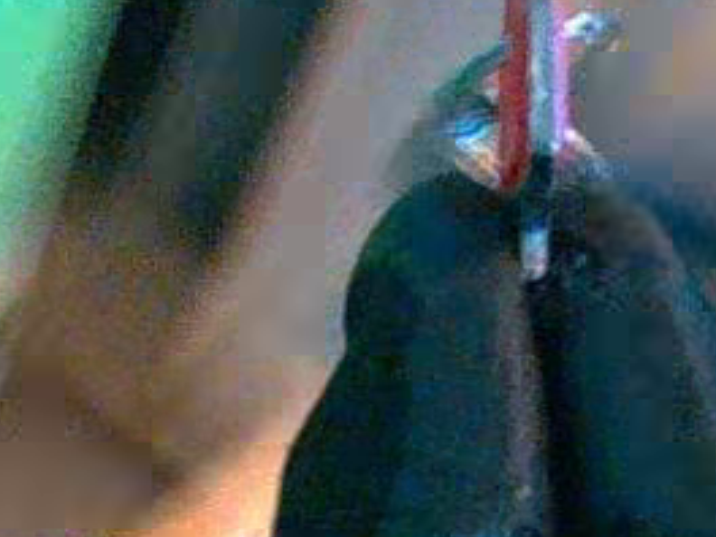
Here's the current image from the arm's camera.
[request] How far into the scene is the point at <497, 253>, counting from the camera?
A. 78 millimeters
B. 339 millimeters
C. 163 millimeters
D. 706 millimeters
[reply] A. 78 millimeters
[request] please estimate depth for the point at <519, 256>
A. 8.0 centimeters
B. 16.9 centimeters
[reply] A. 8.0 centimeters
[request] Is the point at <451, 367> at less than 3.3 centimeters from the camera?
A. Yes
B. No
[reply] B. No
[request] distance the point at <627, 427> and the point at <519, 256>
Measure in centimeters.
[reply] 1.7 centimeters
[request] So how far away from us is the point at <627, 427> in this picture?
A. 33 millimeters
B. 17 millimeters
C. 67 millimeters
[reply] C. 67 millimeters
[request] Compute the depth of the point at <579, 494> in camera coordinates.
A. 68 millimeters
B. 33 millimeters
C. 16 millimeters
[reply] A. 68 millimeters
